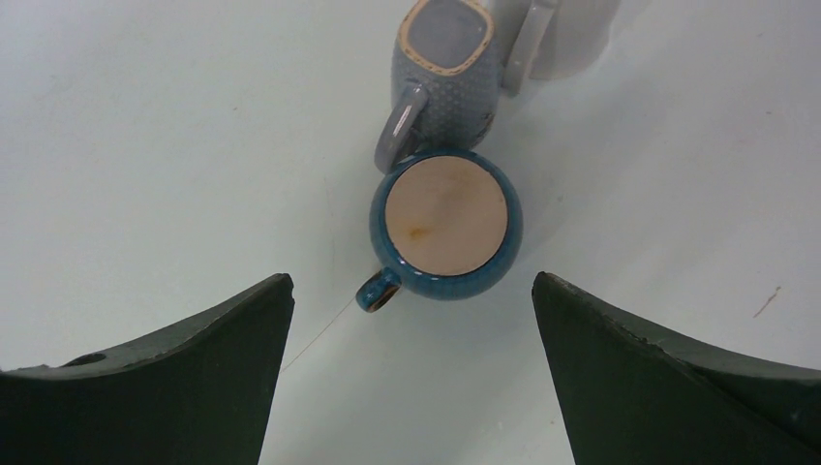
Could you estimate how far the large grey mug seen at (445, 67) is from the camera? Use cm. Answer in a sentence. It's roughly 19.8 centimetres from the lens.
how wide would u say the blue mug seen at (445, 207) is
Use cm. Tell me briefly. Probably around 7.9 centimetres.
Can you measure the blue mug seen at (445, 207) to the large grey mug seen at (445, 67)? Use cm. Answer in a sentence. I get 6.7 centimetres.
